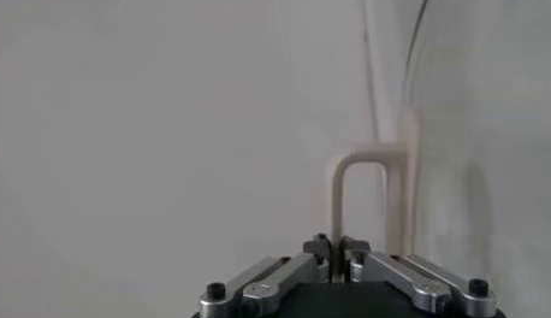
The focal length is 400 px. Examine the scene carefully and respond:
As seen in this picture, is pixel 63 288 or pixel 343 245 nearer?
pixel 343 245

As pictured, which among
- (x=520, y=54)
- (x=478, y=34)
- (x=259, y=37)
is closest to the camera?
(x=520, y=54)

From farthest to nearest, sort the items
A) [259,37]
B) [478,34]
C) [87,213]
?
[87,213] → [259,37] → [478,34]

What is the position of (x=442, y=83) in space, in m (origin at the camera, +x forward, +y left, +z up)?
(0.248, -0.109, 0.049)

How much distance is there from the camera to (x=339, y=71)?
550mm

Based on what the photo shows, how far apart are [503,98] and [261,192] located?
0.447 m

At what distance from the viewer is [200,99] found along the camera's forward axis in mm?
578

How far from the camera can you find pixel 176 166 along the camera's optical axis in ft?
1.963

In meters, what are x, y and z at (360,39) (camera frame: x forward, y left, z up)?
(0.539, -0.119, 0.167)

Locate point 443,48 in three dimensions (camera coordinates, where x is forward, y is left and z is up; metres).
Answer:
(0.237, -0.105, 0.069)

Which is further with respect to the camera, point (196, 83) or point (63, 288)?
point (63, 288)

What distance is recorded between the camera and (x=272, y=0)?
1.785 ft

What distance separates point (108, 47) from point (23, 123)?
0.163 metres

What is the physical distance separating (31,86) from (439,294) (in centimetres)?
60.9

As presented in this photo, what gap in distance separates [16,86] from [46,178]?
13.6 centimetres

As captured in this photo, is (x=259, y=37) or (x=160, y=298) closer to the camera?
(x=259, y=37)

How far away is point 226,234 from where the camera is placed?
1.999 ft

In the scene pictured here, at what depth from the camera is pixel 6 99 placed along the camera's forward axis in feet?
1.915

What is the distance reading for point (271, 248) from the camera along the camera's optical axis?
606 mm

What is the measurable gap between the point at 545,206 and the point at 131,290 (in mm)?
618

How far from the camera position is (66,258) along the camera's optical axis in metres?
0.632

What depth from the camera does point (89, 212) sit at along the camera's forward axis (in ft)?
2.030

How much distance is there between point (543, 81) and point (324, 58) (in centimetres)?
42.7
